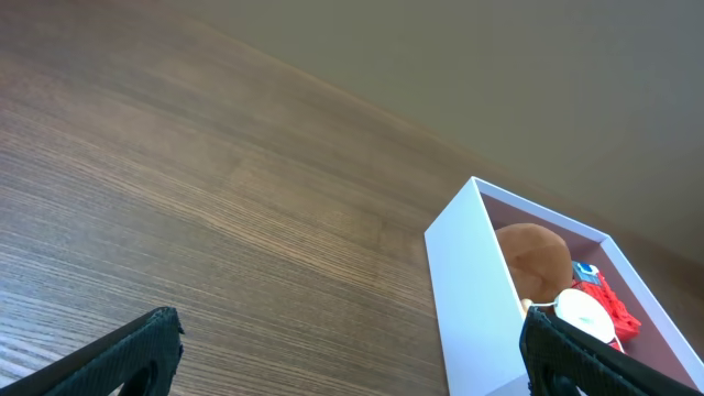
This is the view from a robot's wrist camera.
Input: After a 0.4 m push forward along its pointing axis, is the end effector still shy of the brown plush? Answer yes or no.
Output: no
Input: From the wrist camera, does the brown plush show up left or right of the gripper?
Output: right
